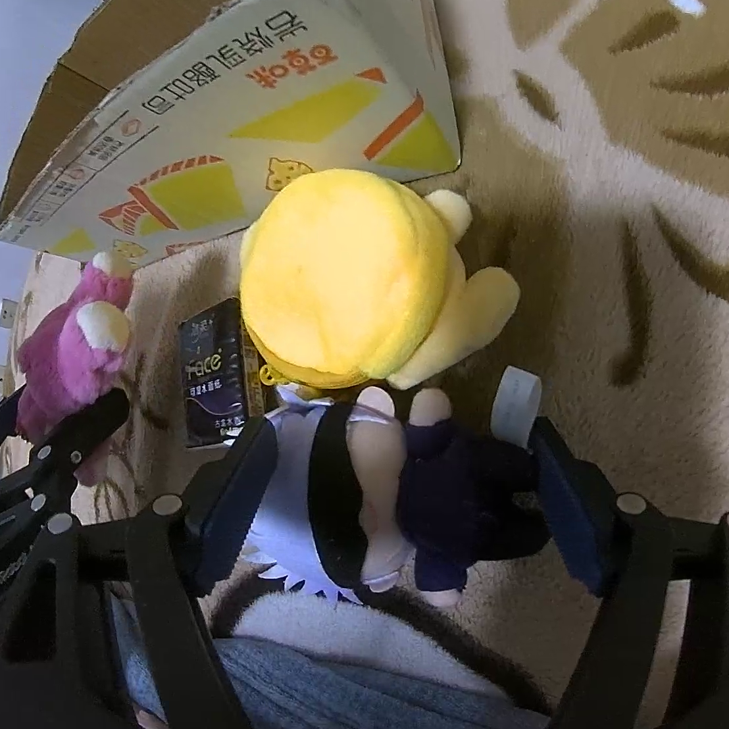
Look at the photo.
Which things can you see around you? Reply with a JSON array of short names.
["cardboard box", "yellow plush toy", "pink plush toy", "doll in dark clothes", "dark packet", "patterned blanket", "black gripper"]

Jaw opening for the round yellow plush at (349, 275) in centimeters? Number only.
6.4

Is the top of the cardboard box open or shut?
The top of the cardboard box is open.

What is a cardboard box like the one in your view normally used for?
Packing and carrying goods

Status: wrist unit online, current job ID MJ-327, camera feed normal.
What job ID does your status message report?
The current job ID is MJ-327.

